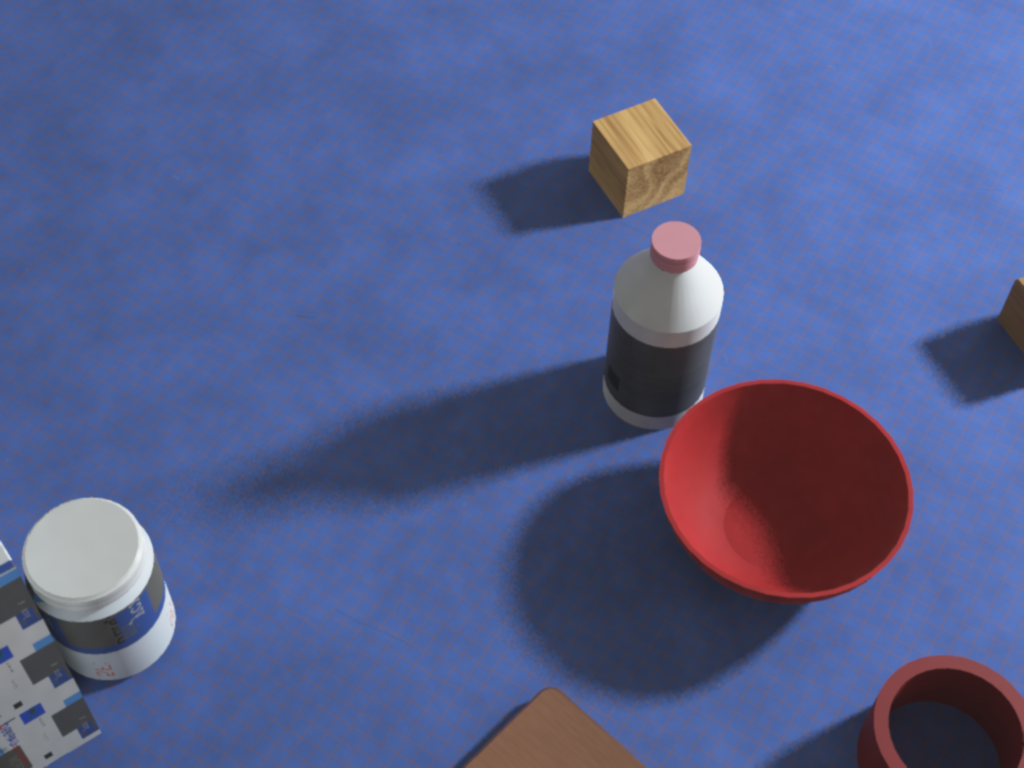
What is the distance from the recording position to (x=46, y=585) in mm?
866

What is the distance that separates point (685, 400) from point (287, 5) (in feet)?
1.66

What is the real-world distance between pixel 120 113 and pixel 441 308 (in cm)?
31.4

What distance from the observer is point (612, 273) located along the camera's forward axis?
44.57 inches

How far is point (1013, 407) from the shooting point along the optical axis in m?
1.07

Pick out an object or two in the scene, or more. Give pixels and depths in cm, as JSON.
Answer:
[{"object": "jar", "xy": [99, 588], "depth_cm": 86.6}, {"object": "bottle", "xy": [661, 329], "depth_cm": 96.6}]

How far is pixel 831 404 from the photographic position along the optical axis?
3.307ft

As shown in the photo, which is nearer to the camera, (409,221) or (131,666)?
(131,666)

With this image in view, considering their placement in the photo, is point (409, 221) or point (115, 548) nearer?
point (115, 548)

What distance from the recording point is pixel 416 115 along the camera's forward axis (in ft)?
4.00

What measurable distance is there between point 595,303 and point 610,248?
5.2 cm

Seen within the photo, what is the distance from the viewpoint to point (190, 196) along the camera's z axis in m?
1.17

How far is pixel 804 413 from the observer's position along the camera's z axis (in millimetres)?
1020

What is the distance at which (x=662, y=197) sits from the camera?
45.93 inches

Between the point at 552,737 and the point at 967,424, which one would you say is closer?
the point at 552,737

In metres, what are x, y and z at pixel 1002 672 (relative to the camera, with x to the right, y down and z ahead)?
(0.300, 0.177, 0.960)

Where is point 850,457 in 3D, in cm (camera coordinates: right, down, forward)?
(21.9, 4.7, 101.3)

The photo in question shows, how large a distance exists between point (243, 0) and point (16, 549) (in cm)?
52.0
